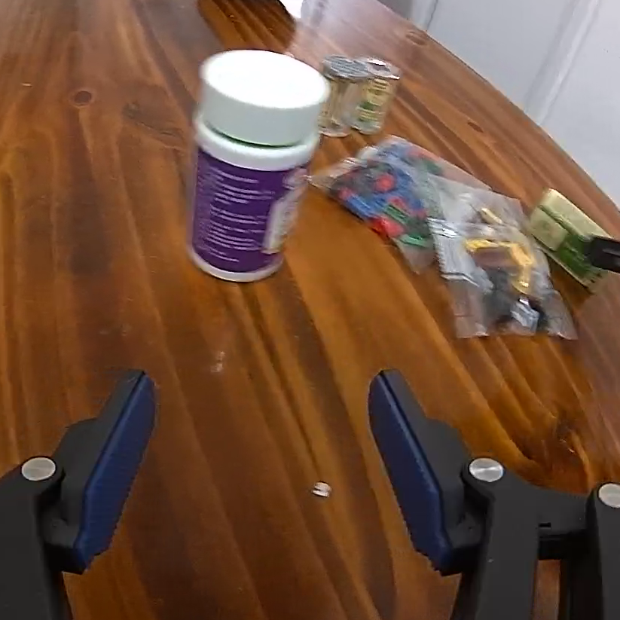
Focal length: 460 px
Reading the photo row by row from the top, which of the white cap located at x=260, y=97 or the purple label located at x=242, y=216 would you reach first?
the white cap
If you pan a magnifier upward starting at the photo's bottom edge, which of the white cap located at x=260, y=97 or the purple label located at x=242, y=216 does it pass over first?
the purple label
